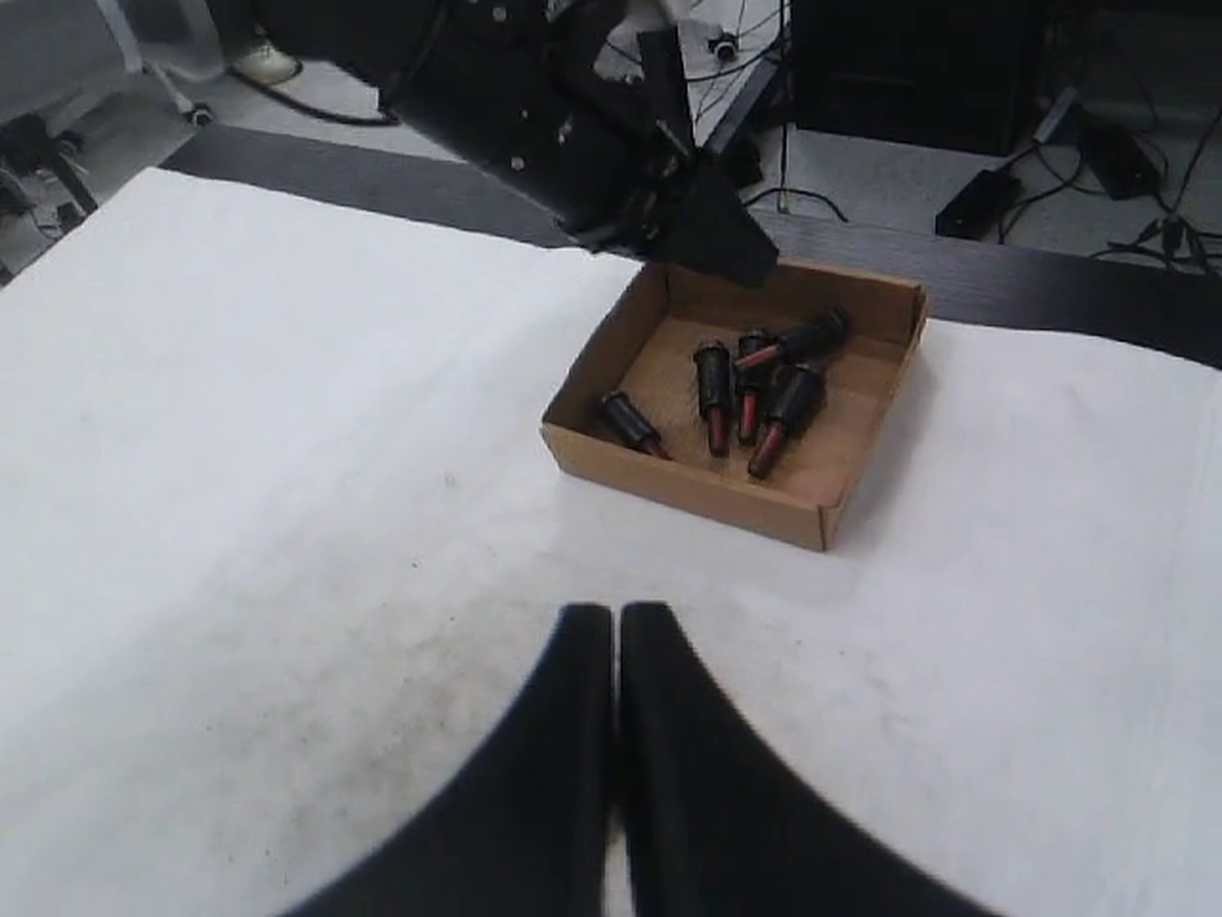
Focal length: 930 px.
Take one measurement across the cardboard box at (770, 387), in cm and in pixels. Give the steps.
Physical size ≈ 16.2 cm
Endpoints: (597, 332), (880, 422)
Apparent size = sqrt((880 - 597)^2 + (422 - 332)^2) = 297 px
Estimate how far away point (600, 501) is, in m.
0.495
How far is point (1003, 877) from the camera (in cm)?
34.7
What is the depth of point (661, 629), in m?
0.107
